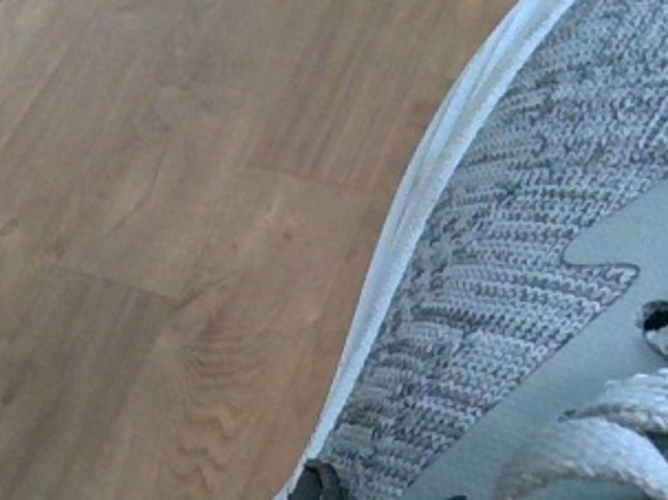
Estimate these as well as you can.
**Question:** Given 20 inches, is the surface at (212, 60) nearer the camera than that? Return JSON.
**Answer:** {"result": false}

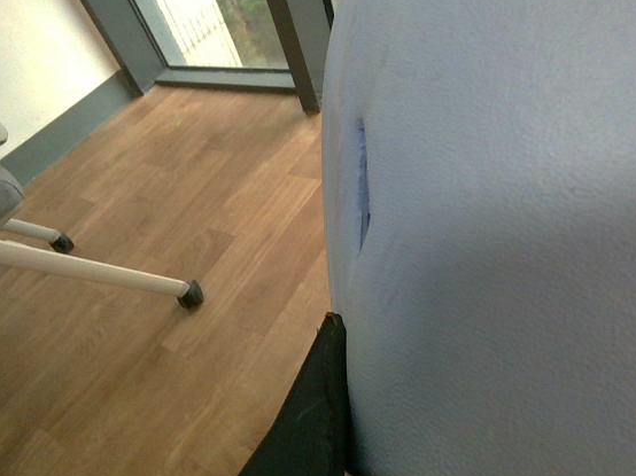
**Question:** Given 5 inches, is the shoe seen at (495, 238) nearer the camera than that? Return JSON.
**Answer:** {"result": true}

